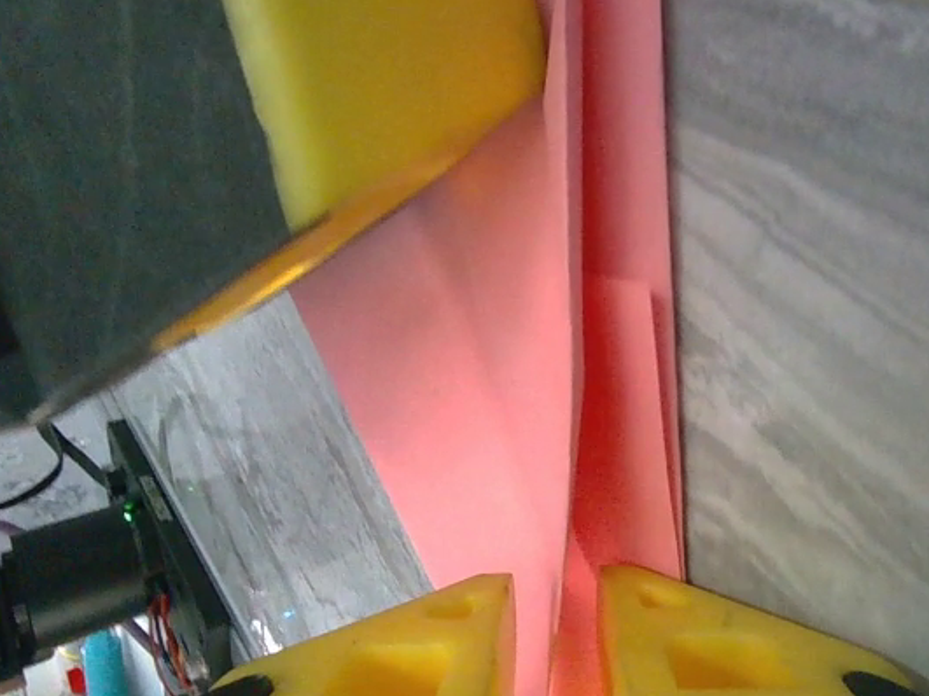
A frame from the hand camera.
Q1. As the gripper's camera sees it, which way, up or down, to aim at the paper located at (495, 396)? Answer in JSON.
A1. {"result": "up"}

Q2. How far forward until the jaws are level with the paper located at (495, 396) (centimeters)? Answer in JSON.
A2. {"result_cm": 2.5}

